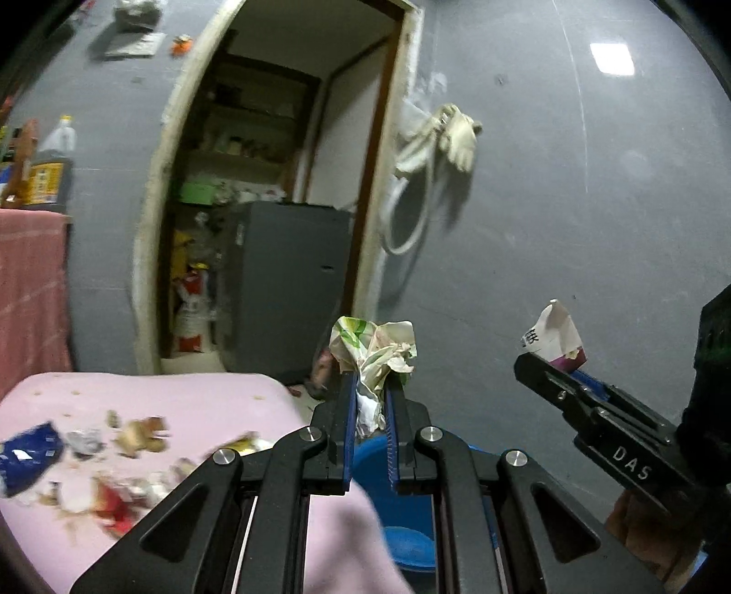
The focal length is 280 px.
* **distance from camera to the surface at x=559, y=270:** 57 centimetres
* **the surface at x=263, y=438 distance from lens:** 27 centimetres
* **the surface at x=451, y=376 compared to the surface at x=285, y=102, nearer:** the surface at x=451, y=376
* **straight-line distance the surface at x=263, y=438 to the surface at x=317, y=231:** 106 centimetres
* **camera depth of the surface at x=317, y=231:** 121 centimetres
* **the surface at x=559, y=270 ↔ the surface at x=451, y=376 distance:** 46 centimetres
* **the surface at x=378, y=242 z distance from camera:** 94 centimetres
* **the surface at x=565, y=348 camera range:** 12 centimetres
